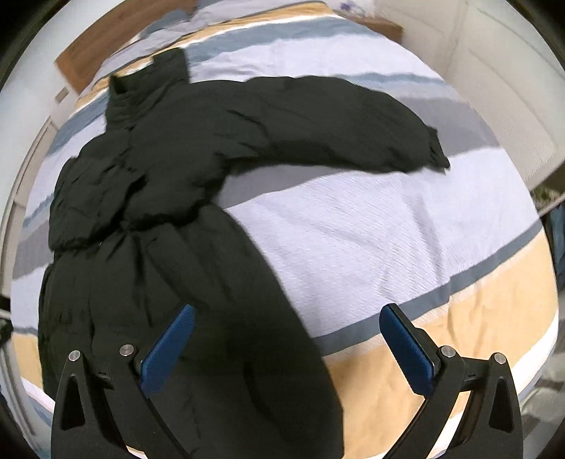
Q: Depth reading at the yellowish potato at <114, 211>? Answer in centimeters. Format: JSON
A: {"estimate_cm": null}
